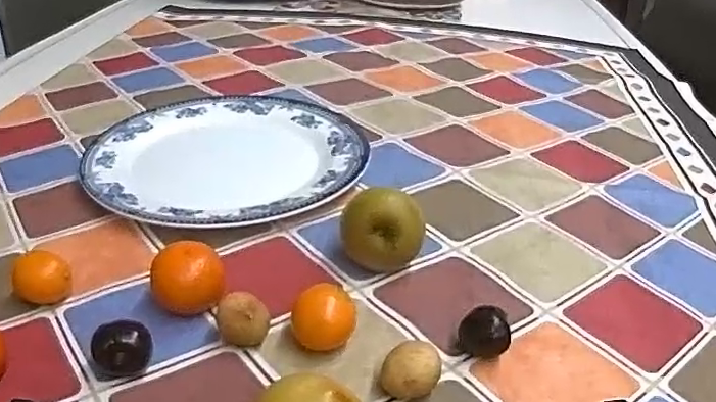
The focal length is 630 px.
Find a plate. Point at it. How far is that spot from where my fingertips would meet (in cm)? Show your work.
Where the fingertips would meet: at (324, 391), depth ≈ 12.9 cm
Plate: at (238, 161), depth ≈ 48.1 cm
Forward = object depth - fingertip depth = 48.1 - 12.9 = 35.2 cm
Right of the fingertips ≈ -6.3 cm
Down from the fingertips ≈ -8.0 cm
Distance = sqrt(forward^2 + right^2 + down^2) = sqrt(35.2^2 + (-6.3)^2 + (-8.0)^2) = 36.6 cm
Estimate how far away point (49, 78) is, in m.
0.663
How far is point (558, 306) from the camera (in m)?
0.339
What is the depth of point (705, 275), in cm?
36.3
